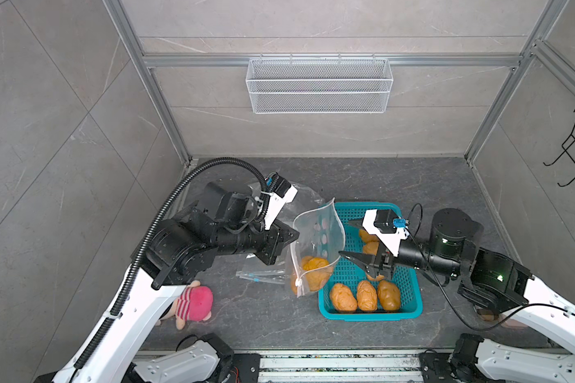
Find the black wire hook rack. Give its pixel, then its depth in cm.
(573, 148), 77.4 cm
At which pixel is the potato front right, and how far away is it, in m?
(388, 294), 0.825 m
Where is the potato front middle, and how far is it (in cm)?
(366, 296), 81.5 cm
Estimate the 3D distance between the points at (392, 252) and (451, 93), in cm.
78.7
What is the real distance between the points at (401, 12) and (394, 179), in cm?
57.4
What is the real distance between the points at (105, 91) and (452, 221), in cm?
89.7
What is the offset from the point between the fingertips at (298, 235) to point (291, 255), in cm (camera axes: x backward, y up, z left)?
0.2, -4.1, 1.3
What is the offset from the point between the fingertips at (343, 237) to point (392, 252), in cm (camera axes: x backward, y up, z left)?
7.2, -1.1, -7.5
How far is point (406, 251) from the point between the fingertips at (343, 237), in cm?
12.0
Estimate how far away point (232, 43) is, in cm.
90.6
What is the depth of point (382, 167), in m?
1.192
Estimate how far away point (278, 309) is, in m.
0.853
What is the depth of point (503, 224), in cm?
108.8
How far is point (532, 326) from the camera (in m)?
0.447
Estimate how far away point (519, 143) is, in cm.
100.4
